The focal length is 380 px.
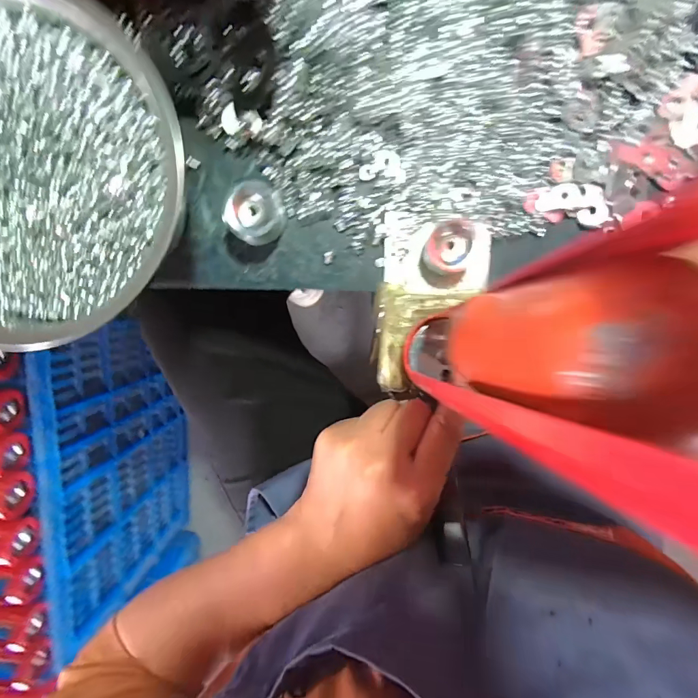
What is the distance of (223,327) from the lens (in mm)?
471

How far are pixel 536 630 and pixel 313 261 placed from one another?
0.800ft

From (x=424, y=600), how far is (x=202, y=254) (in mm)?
259

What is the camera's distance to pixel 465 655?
0.512 ft

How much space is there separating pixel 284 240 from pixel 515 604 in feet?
0.830

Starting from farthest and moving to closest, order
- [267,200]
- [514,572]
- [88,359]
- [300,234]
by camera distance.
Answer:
[88,359] → [300,234] → [267,200] → [514,572]

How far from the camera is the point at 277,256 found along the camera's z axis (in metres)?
0.282

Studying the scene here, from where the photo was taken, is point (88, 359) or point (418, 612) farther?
point (88, 359)

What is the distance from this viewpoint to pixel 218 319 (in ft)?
1.520

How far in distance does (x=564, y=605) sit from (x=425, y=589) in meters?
0.061

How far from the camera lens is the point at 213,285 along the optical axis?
0.941 ft

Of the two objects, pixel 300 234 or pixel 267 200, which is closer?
pixel 267 200

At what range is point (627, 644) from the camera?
0.146 m

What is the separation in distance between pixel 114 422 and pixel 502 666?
657 millimetres

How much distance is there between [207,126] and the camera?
271 mm

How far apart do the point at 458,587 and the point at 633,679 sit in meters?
0.072

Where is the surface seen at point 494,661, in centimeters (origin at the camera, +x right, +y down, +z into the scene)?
(5.8, 12.5, 15.3)

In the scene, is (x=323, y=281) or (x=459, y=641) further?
(x=323, y=281)

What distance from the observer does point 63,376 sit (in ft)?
1.723

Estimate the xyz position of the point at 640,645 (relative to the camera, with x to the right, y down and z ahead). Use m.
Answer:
(0.109, 0.111, 0.144)

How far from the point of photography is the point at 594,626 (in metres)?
0.155

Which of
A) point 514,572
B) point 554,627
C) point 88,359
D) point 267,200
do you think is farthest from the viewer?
point 88,359

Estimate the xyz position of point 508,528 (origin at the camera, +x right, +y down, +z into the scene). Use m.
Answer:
(0.096, 0.109, 0.233)
